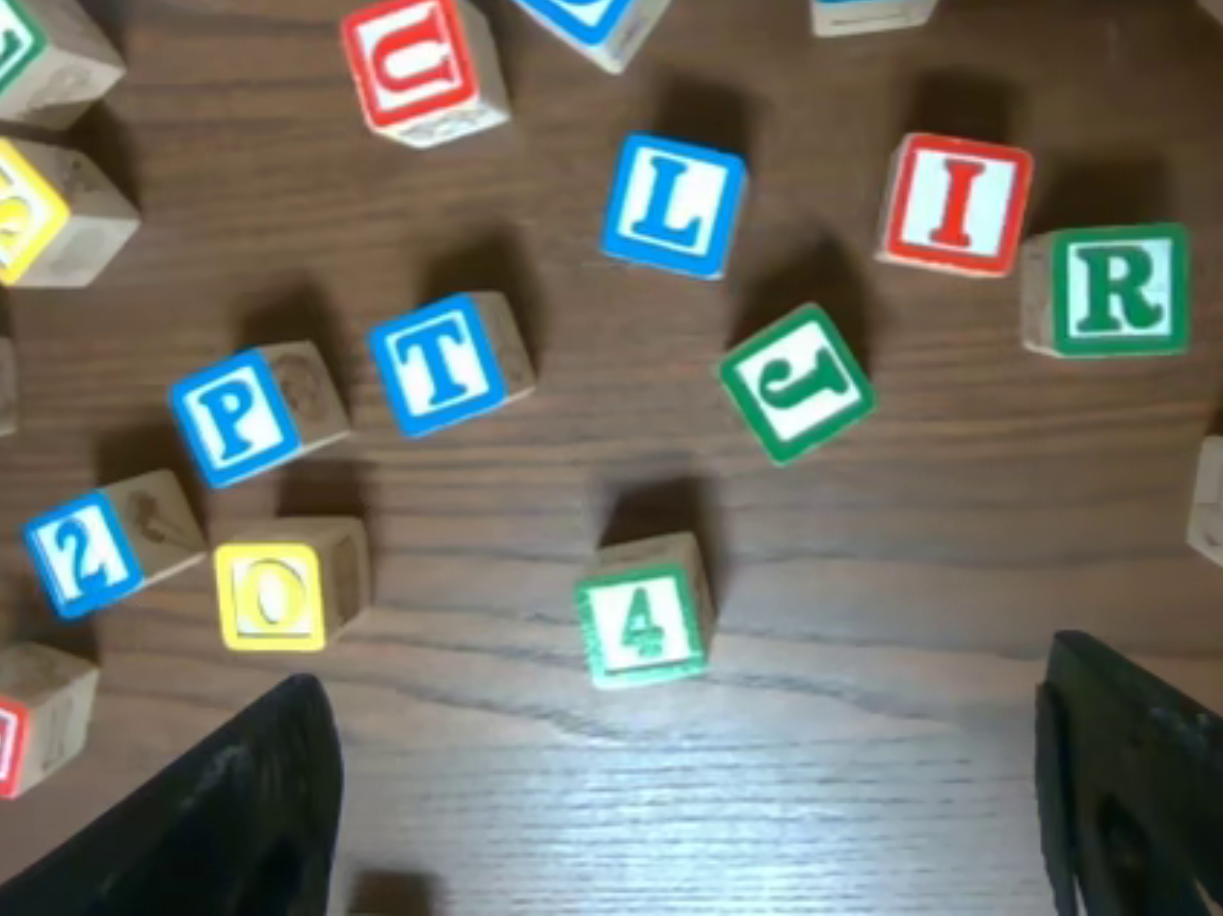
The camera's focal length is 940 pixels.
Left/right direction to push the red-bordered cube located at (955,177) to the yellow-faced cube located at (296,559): left.
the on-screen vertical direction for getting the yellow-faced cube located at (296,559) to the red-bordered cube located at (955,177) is up
